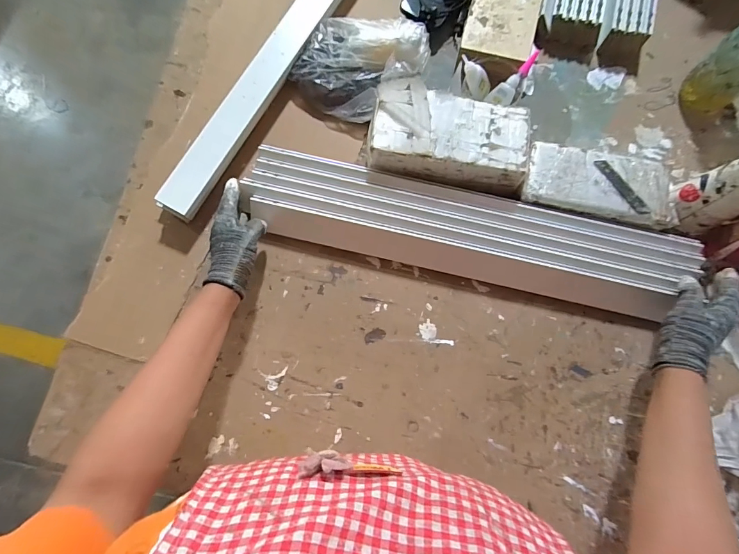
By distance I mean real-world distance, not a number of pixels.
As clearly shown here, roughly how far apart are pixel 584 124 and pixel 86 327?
840 millimetres

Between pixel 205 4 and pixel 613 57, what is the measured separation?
729 mm

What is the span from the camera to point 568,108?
64.0cm

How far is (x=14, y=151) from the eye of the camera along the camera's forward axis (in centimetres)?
159.0

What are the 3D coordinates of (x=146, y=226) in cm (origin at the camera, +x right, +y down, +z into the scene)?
(-34.5, -7.8, 57.4)

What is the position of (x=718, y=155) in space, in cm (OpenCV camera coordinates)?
(57.1, -19.9, 60.9)

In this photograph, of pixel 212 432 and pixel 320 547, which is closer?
pixel 320 547

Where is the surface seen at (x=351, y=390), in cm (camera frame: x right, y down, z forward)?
(-2.5, 16.1, 52.7)

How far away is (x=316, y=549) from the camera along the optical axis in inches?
7.41

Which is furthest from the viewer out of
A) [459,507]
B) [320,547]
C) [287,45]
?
[287,45]

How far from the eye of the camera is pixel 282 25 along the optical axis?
0.600 m

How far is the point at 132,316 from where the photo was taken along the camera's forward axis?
53.8cm

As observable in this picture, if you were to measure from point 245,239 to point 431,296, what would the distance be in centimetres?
27.7

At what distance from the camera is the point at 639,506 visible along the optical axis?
375 mm

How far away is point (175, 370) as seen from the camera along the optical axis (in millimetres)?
386

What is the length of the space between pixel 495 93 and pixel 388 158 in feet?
0.727

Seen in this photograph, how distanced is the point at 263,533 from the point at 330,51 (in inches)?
25.16

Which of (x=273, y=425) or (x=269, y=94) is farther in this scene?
(x=269, y=94)

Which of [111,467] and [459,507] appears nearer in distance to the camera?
[459,507]

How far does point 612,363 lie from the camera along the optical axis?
543 millimetres

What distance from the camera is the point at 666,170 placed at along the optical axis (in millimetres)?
537

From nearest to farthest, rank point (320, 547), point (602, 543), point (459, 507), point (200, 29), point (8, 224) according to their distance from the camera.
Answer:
point (320, 547), point (459, 507), point (602, 543), point (200, 29), point (8, 224)

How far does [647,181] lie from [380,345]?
0.450 m
